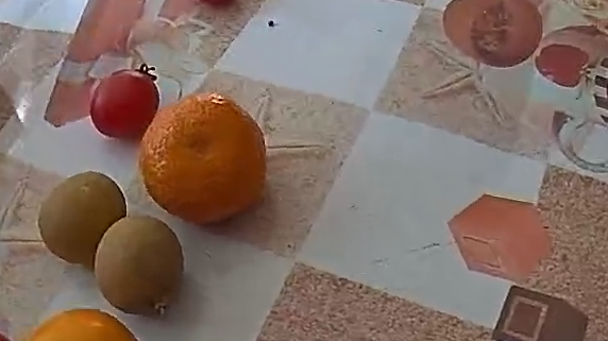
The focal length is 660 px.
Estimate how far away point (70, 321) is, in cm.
15.2
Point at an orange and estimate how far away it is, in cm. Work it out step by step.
Pixel: (205, 150)
Edges: (175, 102), (232, 216)
Span in pixels = √((232 − 175)² + (216 − 102)²) = 127 px
Actual span ≈ 3.7 cm
Distance = focal length × actual span ÷ span in pixels = 660 × 3.7 ÷ 127 = 19.2 cm
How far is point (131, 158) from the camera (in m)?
0.214
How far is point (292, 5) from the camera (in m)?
0.258
